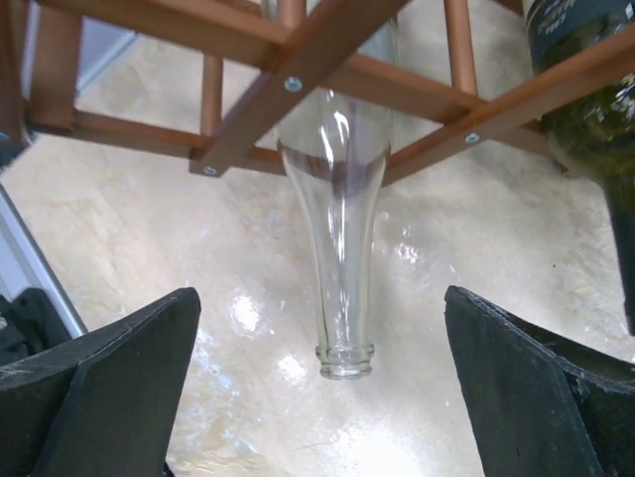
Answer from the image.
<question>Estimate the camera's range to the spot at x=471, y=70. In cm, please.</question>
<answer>About 22.7 cm from the camera.</answer>
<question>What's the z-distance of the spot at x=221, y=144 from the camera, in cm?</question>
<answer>It's roughly 22.9 cm from the lens.</answer>
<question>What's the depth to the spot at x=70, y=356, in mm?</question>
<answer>Somewhere near 89 mm.</answer>
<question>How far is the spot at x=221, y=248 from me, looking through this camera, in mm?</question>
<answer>Its depth is about 344 mm.</answer>
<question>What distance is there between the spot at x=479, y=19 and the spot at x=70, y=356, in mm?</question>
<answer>354 mm</answer>
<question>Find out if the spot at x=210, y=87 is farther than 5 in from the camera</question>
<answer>Yes</answer>
